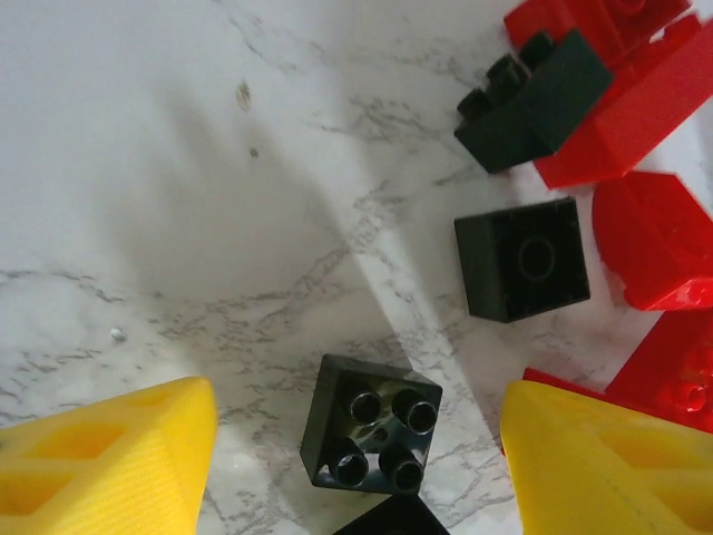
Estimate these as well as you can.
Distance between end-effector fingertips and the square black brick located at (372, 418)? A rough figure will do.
0.02 m
